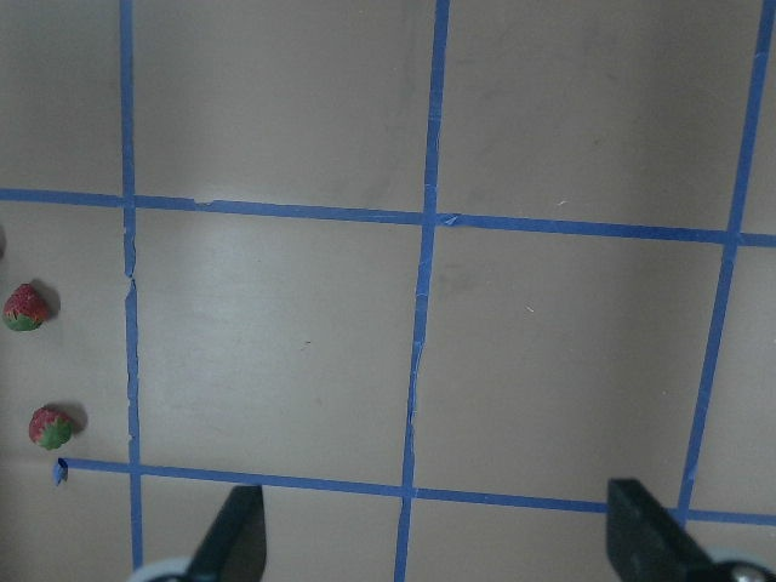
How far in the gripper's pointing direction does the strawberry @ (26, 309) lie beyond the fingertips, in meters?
0.295
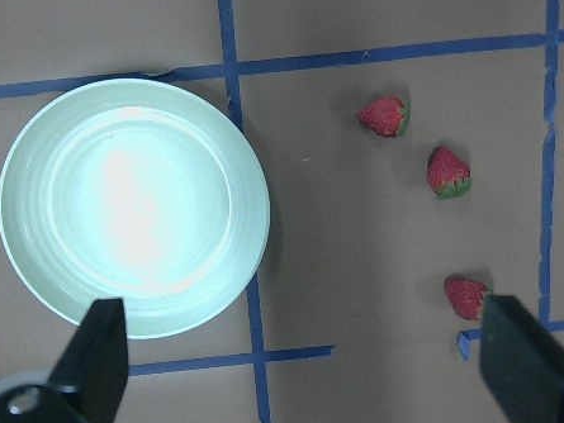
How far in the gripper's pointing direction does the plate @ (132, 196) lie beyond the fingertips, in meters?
0.287
